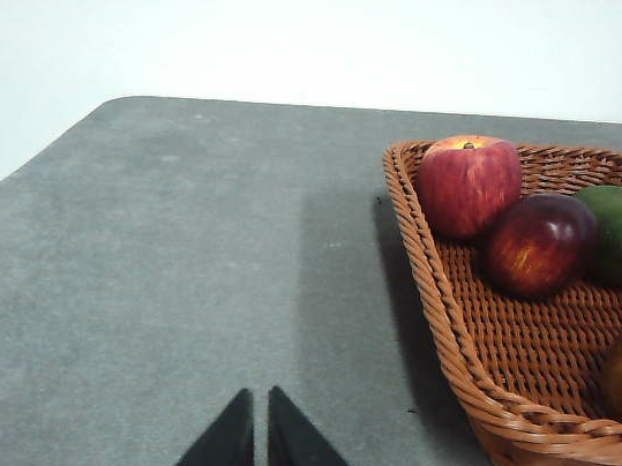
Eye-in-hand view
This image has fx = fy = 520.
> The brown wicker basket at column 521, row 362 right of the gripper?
Yes.
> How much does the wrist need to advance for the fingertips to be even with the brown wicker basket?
~14.4 centimeters.
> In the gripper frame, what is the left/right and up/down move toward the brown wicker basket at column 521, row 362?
Right by 13.8 centimeters; down by 7.1 centimeters.
